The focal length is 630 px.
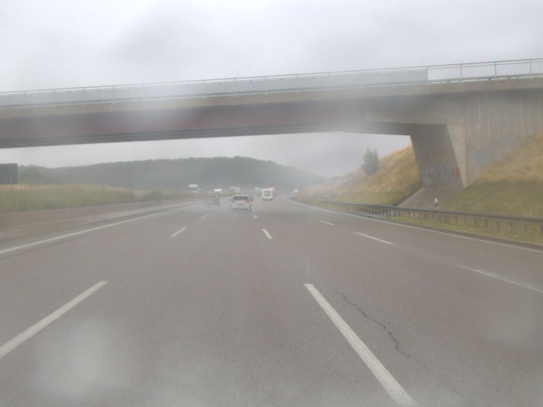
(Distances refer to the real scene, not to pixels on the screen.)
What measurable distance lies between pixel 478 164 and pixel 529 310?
124ft

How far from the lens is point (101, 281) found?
425 inches

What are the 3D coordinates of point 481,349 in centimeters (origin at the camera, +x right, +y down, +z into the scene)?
(209, 138, 635)

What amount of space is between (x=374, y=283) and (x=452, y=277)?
1.77 metres

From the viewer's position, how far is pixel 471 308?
8693 millimetres

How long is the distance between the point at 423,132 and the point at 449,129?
6311mm

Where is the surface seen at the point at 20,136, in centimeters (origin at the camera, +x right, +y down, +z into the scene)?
(-1929, -490, 4747)

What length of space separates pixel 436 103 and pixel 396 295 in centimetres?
3747

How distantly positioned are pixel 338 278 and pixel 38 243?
10.6 m

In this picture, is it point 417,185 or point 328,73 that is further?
point 417,185

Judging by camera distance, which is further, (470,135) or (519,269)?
(470,135)

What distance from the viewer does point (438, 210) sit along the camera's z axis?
35.7 metres

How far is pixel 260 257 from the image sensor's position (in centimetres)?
1496

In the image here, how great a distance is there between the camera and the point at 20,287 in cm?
1001

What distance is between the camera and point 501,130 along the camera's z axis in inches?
1744

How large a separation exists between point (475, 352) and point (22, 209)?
19.5 meters

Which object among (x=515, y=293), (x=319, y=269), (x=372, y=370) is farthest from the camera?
(x=319, y=269)

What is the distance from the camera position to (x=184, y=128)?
46.7 metres

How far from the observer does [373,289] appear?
10.3m

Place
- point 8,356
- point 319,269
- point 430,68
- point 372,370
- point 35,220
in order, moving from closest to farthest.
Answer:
point 372,370
point 8,356
point 319,269
point 35,220
point 430,68

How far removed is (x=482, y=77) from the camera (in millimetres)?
45880

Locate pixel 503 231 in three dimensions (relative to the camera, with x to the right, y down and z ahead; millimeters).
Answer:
(9455, 1072, 26067)

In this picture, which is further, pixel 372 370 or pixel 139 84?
pixel 139 84
